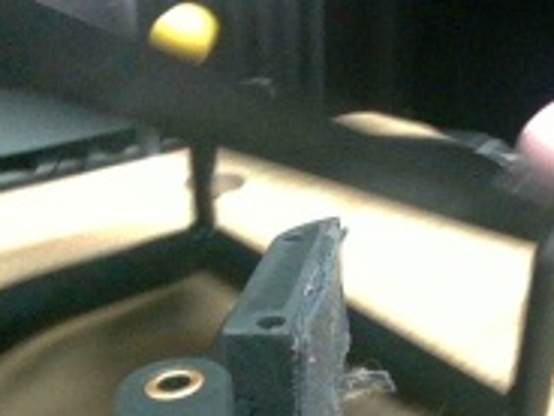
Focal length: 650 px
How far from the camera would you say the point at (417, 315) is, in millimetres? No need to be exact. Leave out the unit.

342

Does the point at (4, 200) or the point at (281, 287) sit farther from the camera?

point at (4, 200)

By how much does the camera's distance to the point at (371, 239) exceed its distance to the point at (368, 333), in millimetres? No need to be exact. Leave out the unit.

118

